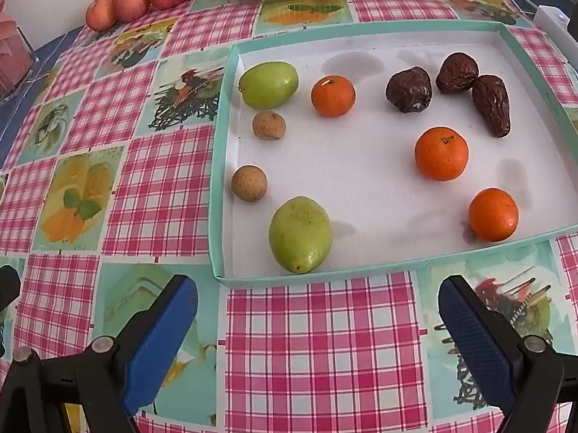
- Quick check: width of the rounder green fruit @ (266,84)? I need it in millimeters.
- 48 mm
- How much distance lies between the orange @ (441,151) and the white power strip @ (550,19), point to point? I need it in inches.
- 12.7 in
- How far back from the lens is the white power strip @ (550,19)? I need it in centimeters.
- 29.0 cm
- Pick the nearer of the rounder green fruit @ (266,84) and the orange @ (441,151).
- the orange
